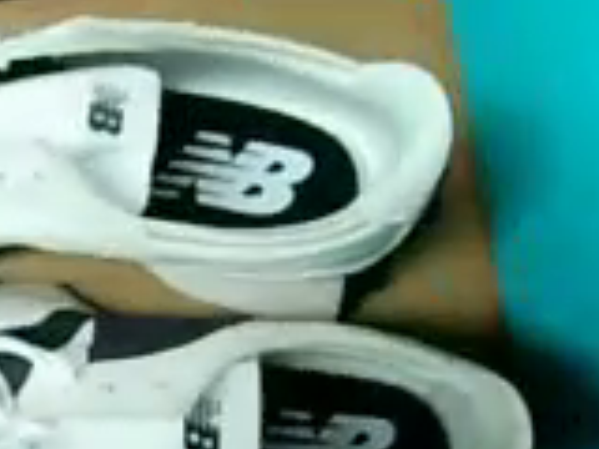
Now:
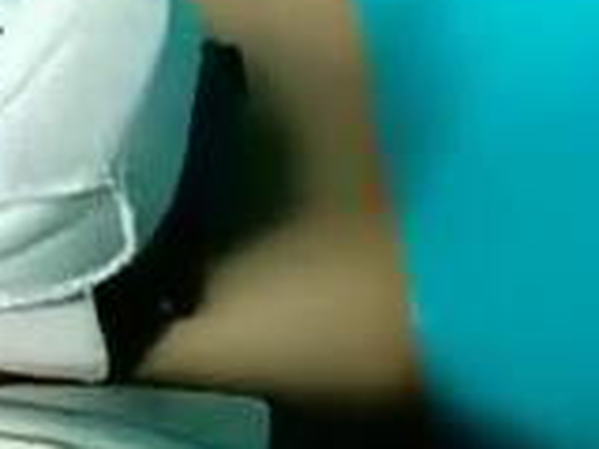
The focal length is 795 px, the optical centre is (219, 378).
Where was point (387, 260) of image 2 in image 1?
[487, 259]
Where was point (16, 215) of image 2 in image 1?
[367, 230]
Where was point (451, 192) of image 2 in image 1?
[532, 222]
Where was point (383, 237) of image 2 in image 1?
[485, 246]
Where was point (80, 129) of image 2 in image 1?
[415, 194]
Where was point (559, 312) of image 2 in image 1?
[595, 284]
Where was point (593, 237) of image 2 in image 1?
out of view
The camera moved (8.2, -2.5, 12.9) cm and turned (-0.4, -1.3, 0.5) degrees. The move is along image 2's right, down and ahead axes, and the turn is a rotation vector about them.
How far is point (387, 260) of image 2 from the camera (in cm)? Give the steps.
Match in image 1: (487, 259)
Lens distortion: too large to triangulate
Depth ≈ 20.1 cm
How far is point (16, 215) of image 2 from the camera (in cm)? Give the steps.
Match in image 1: (367, 230)
Lens distortion: too large to triangulate
Depth ≈ 11.0 cm
